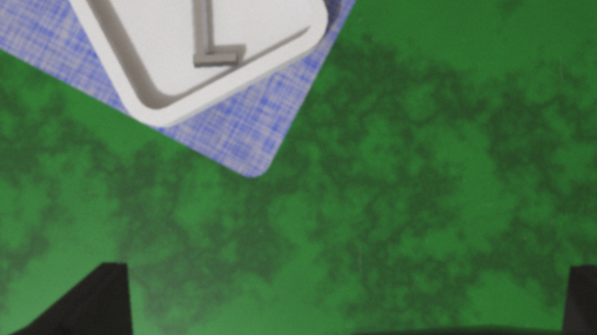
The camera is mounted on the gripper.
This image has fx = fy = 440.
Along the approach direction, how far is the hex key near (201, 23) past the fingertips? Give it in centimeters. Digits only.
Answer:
15.3
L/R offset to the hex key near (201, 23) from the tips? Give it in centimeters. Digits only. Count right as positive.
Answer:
-6.4
